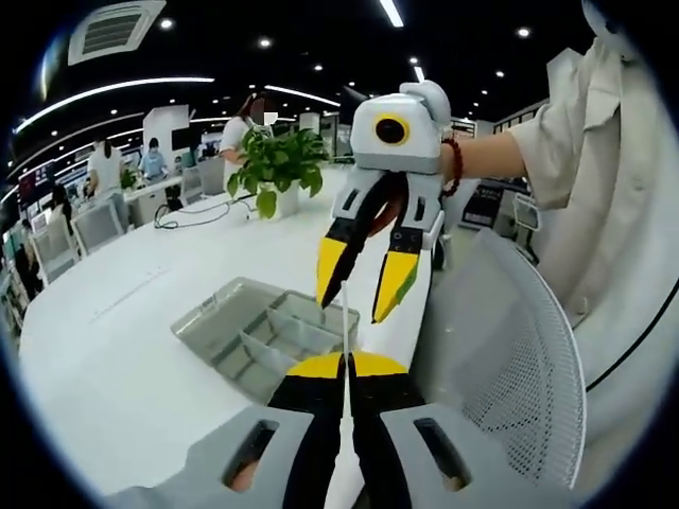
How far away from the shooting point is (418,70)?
11.021ft

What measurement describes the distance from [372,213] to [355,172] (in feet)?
0.139

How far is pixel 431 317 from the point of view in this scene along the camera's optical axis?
0.329 m

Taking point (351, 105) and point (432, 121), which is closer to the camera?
point (432, 121)

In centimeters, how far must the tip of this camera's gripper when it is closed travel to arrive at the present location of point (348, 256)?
7.2

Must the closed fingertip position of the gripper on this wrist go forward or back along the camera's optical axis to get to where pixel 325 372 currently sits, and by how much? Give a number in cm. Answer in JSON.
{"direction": "back", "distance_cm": 2.9}

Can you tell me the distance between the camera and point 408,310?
0.348 meters

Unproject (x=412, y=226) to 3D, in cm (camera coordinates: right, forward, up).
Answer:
(4.7, 15.3, 1.9)

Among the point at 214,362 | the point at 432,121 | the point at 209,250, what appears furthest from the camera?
the point at 209,250

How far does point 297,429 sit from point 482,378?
0.208 meters

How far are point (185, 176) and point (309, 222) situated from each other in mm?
2481

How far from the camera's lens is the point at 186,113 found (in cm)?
347.0

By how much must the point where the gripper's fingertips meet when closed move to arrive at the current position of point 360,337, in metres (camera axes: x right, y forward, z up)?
(0.018, 0.183, -0.060)

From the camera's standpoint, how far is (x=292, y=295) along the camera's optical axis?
0.313 metres

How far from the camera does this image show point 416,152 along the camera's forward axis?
155 mm

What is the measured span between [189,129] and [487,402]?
4.264 meters

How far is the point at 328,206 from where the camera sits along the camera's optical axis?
2.845ft

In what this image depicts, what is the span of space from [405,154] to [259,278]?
364 mm

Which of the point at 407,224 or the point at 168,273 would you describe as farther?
the point at 168,273

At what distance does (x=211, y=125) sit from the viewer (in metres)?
4.282

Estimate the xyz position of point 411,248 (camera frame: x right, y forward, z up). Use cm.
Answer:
(4.4, 14.3, 0.3)

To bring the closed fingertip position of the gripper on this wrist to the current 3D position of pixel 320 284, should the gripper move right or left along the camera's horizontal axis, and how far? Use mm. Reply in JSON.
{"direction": "left", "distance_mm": 20}

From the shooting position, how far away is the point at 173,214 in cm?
84.0

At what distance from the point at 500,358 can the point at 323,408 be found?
0.641 feet

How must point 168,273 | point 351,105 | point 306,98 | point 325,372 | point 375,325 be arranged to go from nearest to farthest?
1. point 325,372
2. point 375,325
3. point 168,273
4. point 351,105
5. point 306,98

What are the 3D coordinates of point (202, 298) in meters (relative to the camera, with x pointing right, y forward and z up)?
(-0.268, 0.351, -0.085)

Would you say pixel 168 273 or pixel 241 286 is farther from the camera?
pixel 168 273
